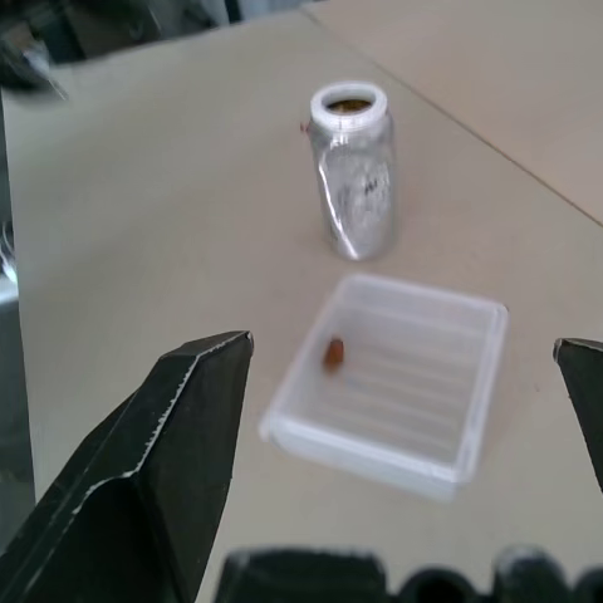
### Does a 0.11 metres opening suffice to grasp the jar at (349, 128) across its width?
Yes

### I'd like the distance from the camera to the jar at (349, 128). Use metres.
I'd say 0.293 metres.

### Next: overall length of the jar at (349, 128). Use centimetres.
I'd say 11.8 centimetres.

